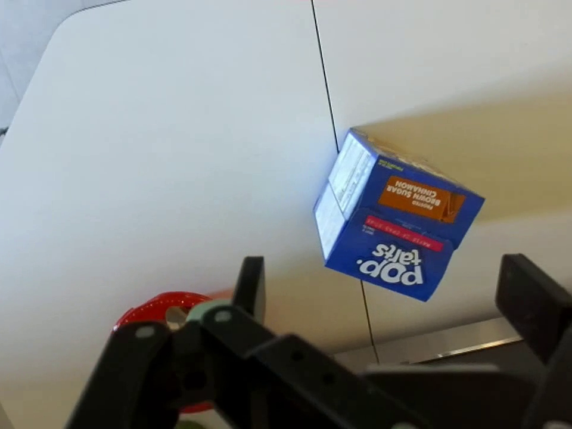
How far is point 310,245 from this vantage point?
1.550 ft

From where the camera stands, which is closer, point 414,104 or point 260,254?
point 414,104

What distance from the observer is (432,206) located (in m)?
0.317

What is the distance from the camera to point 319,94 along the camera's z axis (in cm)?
42.4

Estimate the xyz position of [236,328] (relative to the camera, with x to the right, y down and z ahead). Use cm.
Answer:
(-1.3, 2.9, 11.1)

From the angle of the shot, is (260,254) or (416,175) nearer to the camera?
(416,175)

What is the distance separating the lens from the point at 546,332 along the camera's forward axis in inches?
5.00

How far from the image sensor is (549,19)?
1.314ft

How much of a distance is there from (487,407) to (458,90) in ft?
1.295

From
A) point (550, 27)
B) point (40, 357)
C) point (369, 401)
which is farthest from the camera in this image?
point (40, 357)

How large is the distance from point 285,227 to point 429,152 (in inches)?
6.60

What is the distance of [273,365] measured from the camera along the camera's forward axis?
0.292 feet

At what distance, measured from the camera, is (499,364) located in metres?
0.409

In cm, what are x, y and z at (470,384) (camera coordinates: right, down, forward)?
(3.9, 3.6, 9.0)

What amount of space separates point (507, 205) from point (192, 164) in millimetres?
333

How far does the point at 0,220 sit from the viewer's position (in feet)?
1.542

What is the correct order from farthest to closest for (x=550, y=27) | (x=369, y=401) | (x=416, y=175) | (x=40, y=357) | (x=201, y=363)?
(x=40, y=357), (x=550, y=27), (x=416, y=175), (x=201, y=363), (x=369, y=401)

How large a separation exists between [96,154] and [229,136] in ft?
0.441

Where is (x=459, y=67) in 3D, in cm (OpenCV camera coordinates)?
(16.7, -14.2, 41.5)

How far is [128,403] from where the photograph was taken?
86mm

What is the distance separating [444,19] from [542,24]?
0.093m

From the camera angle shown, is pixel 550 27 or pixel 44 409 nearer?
pixel 550 27

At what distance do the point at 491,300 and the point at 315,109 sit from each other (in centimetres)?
29.5
